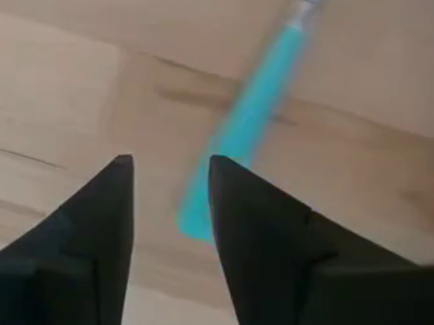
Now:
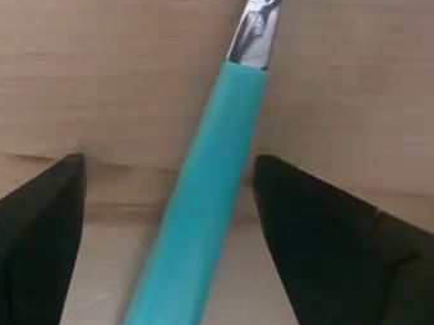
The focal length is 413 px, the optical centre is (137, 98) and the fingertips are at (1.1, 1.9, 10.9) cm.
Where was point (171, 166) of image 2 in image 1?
[239, 80]
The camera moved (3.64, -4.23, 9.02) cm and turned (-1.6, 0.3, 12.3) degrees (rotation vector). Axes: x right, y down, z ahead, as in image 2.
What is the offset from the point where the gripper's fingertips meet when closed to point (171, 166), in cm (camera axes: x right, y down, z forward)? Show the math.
In image 1: (239, 80)
Lens distortion: small
Without the rotation = (239, 80) rotated by (1.6, -0.3, -12.3) degrees = (230, 47)
Disparity in y = 47 - 166 = -119 px
Pixels from centre = 47 - 98 = -51 px
Depth = (focal length * move down - pixels from centre * move ahead) / disparity = (413 * (-4.23) - (-51) * 9.02) / (-119) = (-1746.99 - (-460.02)) / (-119) = -1286.97 / (-119) = 10.8 cm
Right of the camera = (x - centre x) * depth / focal length = (171 - 137) * 10.8 / 413 = 0.9 cm
Down from the camera = (y - centre y) * depth / focal length = (166 - 98) * 10.8 / 413 = 1.8 cm
From the fingertips = (right, down, depth) - fingertips = (0.9, 1.8, 10.8) - (1.1, 1.9, 10.9) = (-0.2, -0.1, -0.1) cm
Between the fingers? yes
